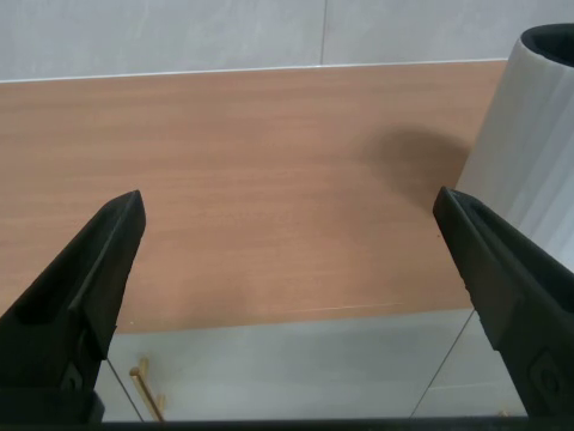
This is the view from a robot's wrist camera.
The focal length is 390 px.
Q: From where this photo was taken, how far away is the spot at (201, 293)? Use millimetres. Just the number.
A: 321
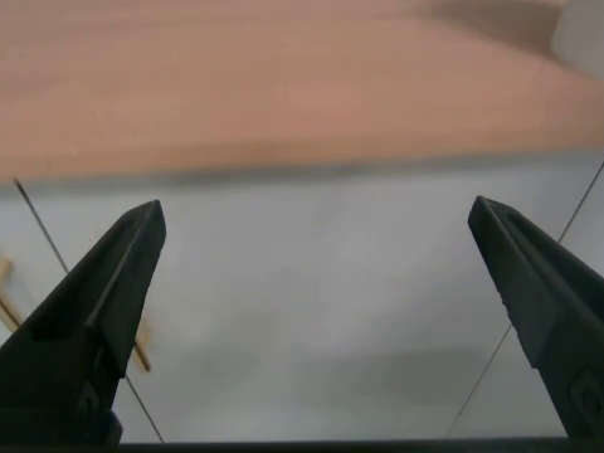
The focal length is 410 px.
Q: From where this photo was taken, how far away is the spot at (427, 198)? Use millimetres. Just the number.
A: 275
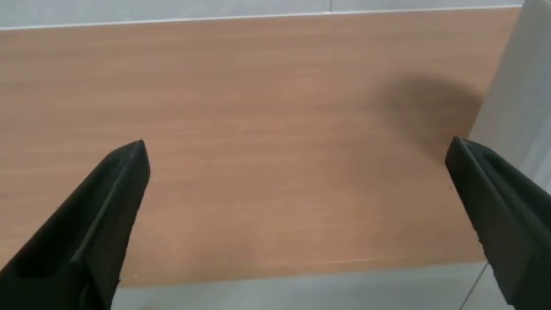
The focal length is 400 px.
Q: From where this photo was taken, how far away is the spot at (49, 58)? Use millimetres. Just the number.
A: 554
